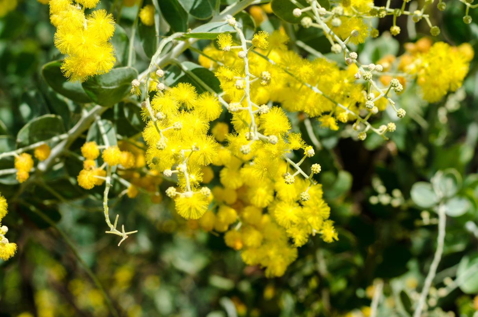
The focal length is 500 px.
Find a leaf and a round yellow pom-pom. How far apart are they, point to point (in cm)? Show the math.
Leaf: at (110, 86), depth: about 15.6 cm
Round yellow pom-pom: at (191, 205), depth: about 14.6 cm
Gap in the image plane: about 4.5 cm
Depth gap = 15.6 - 14.6 = 1.0 cm
Total distance = sqrt(gap in the image plane^2 + depth gap^2) = sqrt(4.5^2 + 1.0^2) = 4.6 cm
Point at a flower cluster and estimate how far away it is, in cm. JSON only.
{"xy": [107, 158], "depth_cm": 16.0}
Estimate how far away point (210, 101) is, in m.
0.151
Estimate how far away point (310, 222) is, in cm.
16.6
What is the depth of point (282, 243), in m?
0.184
